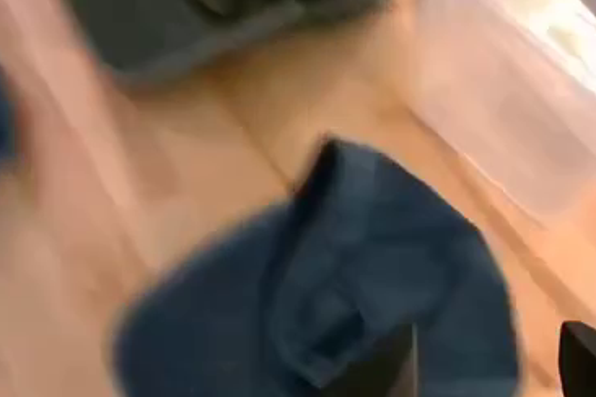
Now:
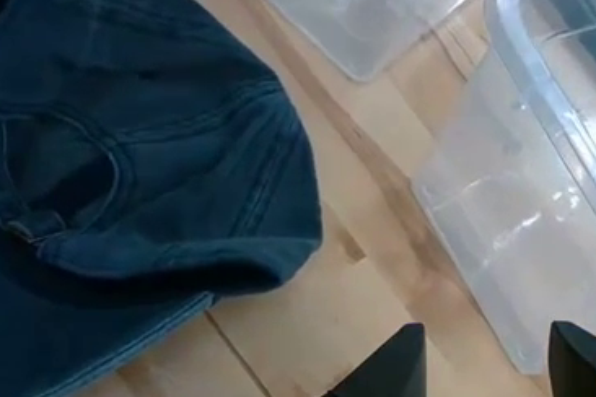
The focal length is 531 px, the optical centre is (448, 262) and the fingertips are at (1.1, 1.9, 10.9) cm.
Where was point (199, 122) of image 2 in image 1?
[427, 278]
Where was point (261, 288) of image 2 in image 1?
out of view
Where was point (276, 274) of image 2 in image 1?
out of view
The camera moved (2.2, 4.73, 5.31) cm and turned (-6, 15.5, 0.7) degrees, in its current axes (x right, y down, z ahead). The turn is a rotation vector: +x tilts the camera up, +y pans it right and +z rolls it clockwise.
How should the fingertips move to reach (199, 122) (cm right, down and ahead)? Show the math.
Match in image 1: (427, 278)
Lens distortion: small
Without the rotation = (427, 278) rotated by (6, -15.5, -0.7) degrees = (277, 223)
Shift in y = 223 − 122 = 101 px
Pixels from centre = 223 − 262 = -39 px
Depth = (focal length × move down − pixels from centre × move ahead) ÷ shift = (531 × 4.73 − (-39) × 5.31) ÷ 101 = (2511.63 − (-207.09)) ÷ 101 = 2718.72 ÷ 101 = 26.9 cm
Right of the camera = (x − centre x) × depth ÷ focal length = (199 − 448) × 26.9 ÷ 531 = -12.6 cm
Down from the camera = (y − centre y) × depth ÷ focal length = (122 − 262) × 26.9 ÷ 531 = -7.1 cm
From the fingertips = (right, down, depth) − fingertips = (-12.6, -7.1, 26.9) − (1.1, 1.9, 10.9) = (-13.7, -9.0, 16.0) cm
Between the fingers? no
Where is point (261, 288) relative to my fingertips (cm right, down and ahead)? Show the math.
Match in image 1: out of view, so can't triangulate
Depth by eye ≈ 21.3 cm
Right of the camera = (x − centre x) × depth ÷ focal length = (261 − 448) × 21.3 ÷ 531 = -7.5 cm
Down from the camera = (y − centre y) × depth ÷ focal length = (288 − 262) × 21.3 ÷ 531 = 1.0 cm
From the fingertips = (right, down, depth) − fingertips = (-7.5, 1.0, 21.3) − (1.1, 1.9, 10.9) = (-8.6, -0.9, 10.4) cm
Between the fingers? no
